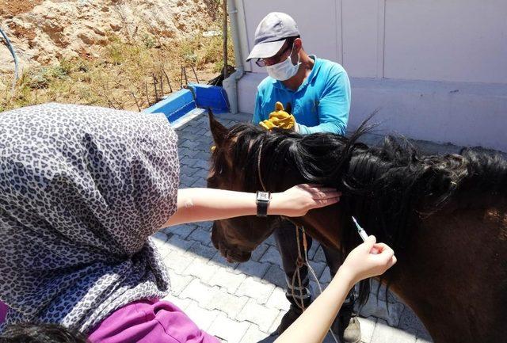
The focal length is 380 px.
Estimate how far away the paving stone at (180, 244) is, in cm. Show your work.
Opposite edges: (168, 237), (190, 248)
True span ~ 27.3 cm
Span in pixels = sqrt((190 - 168)**2 + (248 - 237)**2) = 25 px
Depth = focal length * true span / span in pixels = 380 * 27.3 / 25 = 415.0 cm
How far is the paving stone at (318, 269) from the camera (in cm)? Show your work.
Opposite edges: (314, 260), (326, 281)
True span ~ 22.0 cm
Span in pixels = sqrt((326 - 314)**2 + (281 - 260)**2) = 24 px
Depth = focal length * true span / span in pixels = 380 * 22.0 / 24 = 348.3 cm
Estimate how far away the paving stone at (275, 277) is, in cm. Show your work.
Opposite edges: (264, 274), (286, 285)
True span ~ 22.8 cm
Span in pixels = sqrt((286 - 264)**2 + (285 - 274)**2) = 25 px
Depth = focal length * true span / span in pixels = 380 * 22.8 / 25 = 346.6 cm
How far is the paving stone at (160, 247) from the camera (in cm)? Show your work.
Opposite edges: (158, 235), (166, 256)
True span ~ 24.7 cm
Span in pixels = sqrt((166 - 158)**2 + (256 - 235)**2) = 22 px
Depth = focal length * true span / span in pixels = 380 * 24.7 / 22 = 426.6 cm
